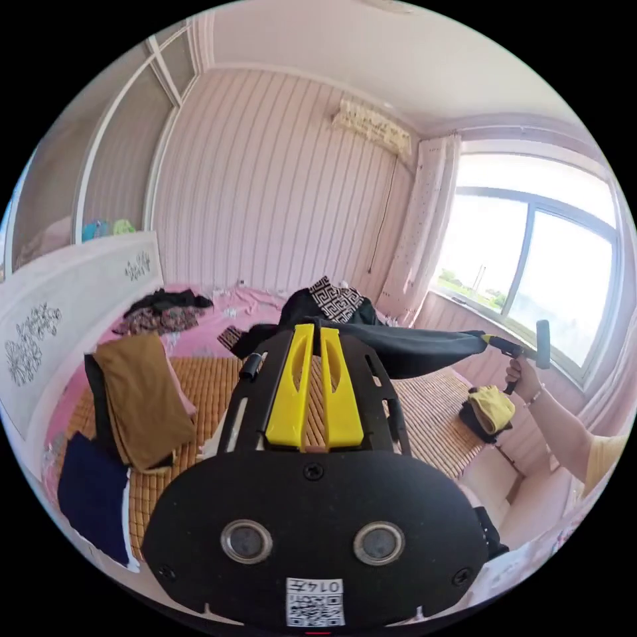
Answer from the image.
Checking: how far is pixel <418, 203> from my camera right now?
Estimated at 172.7 centimetres.
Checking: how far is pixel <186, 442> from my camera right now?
Estimated at 42.2 centimetres.
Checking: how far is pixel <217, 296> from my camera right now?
Estimated at 142.9 centimetres.
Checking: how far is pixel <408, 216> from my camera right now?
Estimated at 187.8 centimetres.
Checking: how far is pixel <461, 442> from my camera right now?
Estimated at 61.1 centimetres.
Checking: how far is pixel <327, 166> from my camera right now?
Estimated at 147.2 centimetres.
